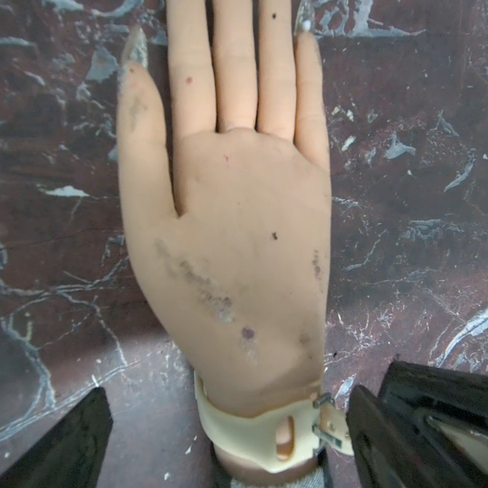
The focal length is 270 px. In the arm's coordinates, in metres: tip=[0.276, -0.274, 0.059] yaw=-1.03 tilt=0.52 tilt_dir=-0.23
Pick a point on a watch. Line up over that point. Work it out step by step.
Watch: at (260, 432)
Going straight down, the gripper lands at: (226, 396)
Offset right in the picture ≈ 0.012 m
Offset up in the picture ≈ -0.015 m
Picture right, in the arm's axes = (cos(yaw), sin(yaw)) = (cos(-1.03), sin(-1.03)) = (0.515, -0.857)
Picture up, in the arm's axes = (-sin(yaw), cos(yaw)) = (0.857, 0.515)
Move = offset right × picture right + offset up × picture up = 0.012 × (0.515, -0.857) + (-0.015) × (0.857, 0.515) = (-0.007, -0.018) m
New position = tip + move = (0.276, -0.274) + (-0.007, -0.018) = (0.269, -0.292) m
Length of the move = √((-0.007)² + (-0.018)²) = 0.019 m
Lined up before the move (within 0.02 m)? 0.019 < 0.02, so yes
